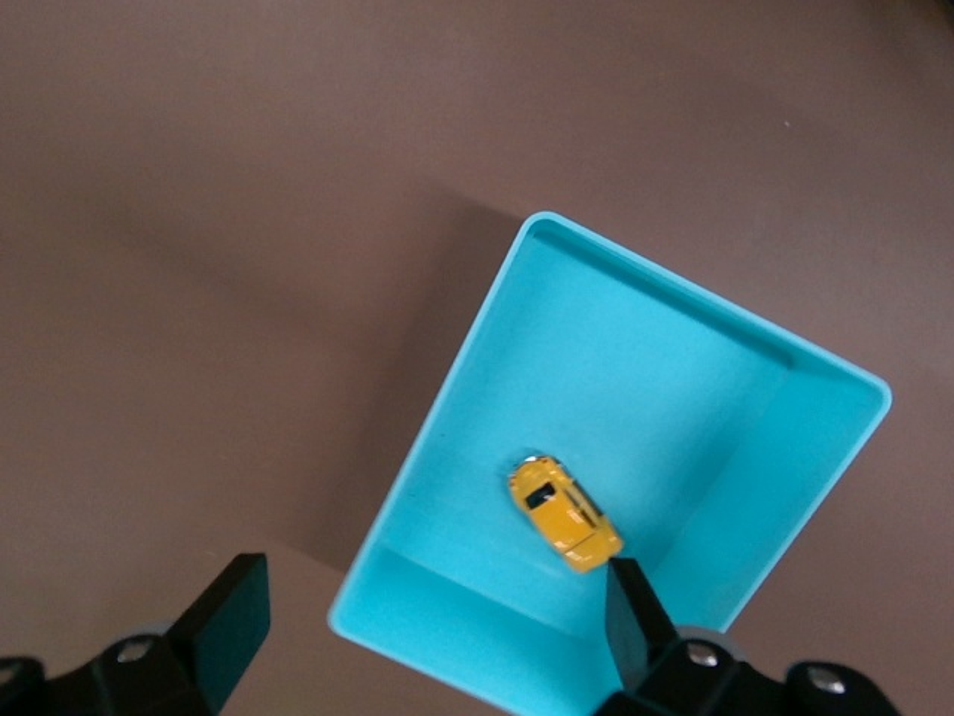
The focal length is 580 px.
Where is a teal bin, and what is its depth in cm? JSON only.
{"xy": [707, 425], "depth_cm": 44.8}
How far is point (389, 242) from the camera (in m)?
0.429
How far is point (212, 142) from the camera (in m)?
0.420
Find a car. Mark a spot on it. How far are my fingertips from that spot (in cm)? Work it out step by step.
Where the fingertips would meet: at (442, 570), depth ≈ 16.4 cm
Car: at (561, 510), depth ≈ 43.8 cm
Forward = object depth − fingertip depth = 43.8 − 16.4 = 27.4 cm
Right of the fingertips ≈ 7.2 cm
Down from the fingertips ≈ 5.4 cm
Straight-line distance = √(forward² + right² + down²) = √(27.4² + 7.2² + 5.4²) = 28.8 cm
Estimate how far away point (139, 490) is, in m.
0.494
